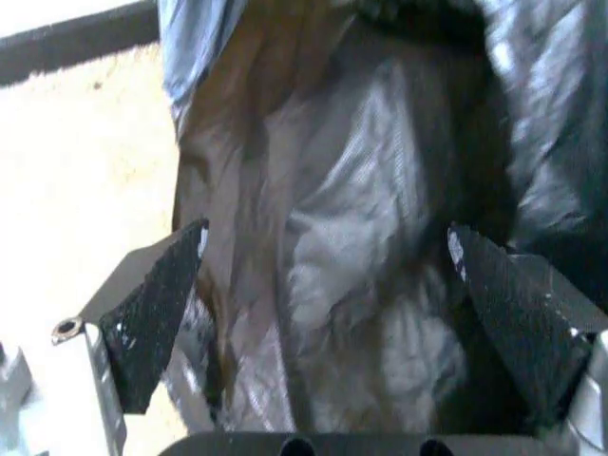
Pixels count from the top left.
Query: dist pixel (143, 85) to pixel (82, 193)? I need it in inches. Answer in JSON.
Result: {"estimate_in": 5.3}
Query: Along the viewing direction, how far away is pixel (111, 116)? I need it in inches. Answer in JSON.
Result: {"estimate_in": 16.1}
Query: Please give distance of pixel (111, 116) from pixel (123, 238). I need it in inches. Answer in JSON.
Result: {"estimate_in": 5.2}
Query: How far into the scene is pixel (140, 134), counting from the camera? I need it in inches. Answer in JSON.
Result: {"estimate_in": 16.1}
Query: What depth would a depth sensor at the camera report for pixel (143, 85)? I need it in inches. Answer in JSON.
Result: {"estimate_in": 16.6}
Query: Compute the depth of pixel (105, 103) in camera coordinates. I need it in inches. Answer in JSON.
Result: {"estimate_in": 16.2}
